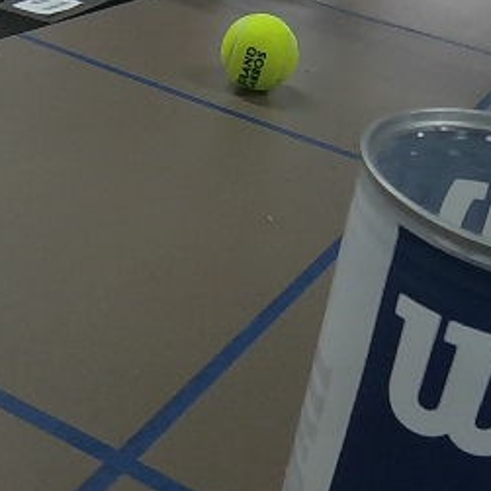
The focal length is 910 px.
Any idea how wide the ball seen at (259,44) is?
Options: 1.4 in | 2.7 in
2.7 in
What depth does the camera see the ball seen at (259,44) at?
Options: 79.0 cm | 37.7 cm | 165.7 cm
79.0 cm
